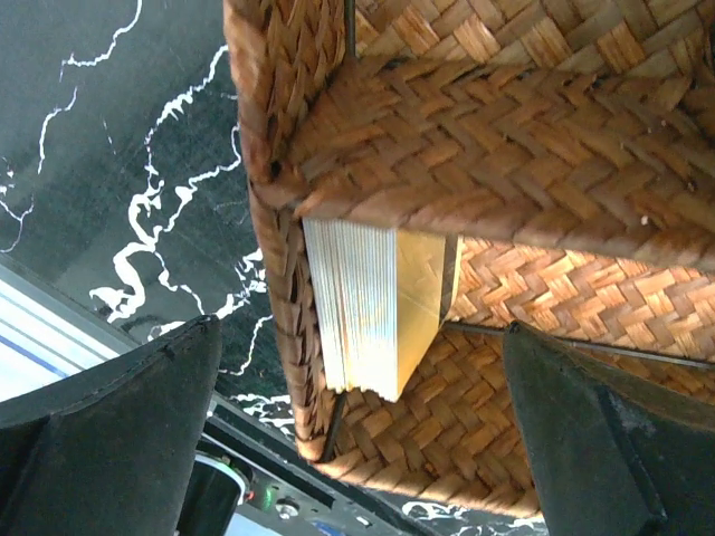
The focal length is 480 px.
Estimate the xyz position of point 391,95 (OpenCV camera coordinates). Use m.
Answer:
(0.008, -0.041, 0.114)

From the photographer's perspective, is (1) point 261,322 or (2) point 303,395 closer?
(2) point 303,395

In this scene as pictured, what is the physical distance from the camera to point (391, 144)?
98 millimetres

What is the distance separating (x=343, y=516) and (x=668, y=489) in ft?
1.245

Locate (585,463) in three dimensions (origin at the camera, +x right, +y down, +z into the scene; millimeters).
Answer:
(44, 38, 92)

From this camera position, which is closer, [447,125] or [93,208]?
[447,125]

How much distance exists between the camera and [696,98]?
11.0 cm

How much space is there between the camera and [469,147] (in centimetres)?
9.7

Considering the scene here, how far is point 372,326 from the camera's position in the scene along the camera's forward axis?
12.5 cm

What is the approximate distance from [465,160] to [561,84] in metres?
0.043

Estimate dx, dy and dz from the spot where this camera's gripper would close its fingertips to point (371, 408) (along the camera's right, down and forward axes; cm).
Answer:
(0.5, 3.1, 2.3)

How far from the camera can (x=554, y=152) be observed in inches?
3.73

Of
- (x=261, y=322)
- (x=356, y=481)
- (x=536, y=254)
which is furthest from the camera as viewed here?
(x=261, y=322)

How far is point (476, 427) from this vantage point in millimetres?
170

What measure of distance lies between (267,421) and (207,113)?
0.681 feet

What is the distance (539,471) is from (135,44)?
6.84 inches

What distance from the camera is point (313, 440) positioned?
0.149m

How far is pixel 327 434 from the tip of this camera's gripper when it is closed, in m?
0.039

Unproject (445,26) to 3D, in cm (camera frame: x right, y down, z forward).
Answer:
(2.3, -6.2, 12.4)

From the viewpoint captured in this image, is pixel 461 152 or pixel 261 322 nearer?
pixel 461 152

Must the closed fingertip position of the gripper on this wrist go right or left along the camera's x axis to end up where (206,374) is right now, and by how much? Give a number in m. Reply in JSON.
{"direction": "left", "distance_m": 0.043}

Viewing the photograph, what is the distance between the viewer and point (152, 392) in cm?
10.3

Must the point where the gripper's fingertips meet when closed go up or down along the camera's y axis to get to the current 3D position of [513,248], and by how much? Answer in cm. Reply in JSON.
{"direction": "up", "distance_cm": 2.6}

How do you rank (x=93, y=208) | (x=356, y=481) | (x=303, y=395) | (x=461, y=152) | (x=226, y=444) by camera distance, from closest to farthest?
(x=461, y=152) < (x=303, y=395) < (x=356, y=481) < (x=93, y=208) < (x=226, y=444)

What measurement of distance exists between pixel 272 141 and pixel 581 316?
0.155m

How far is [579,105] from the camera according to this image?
0.356 ft

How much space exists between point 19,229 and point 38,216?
0.019 meters
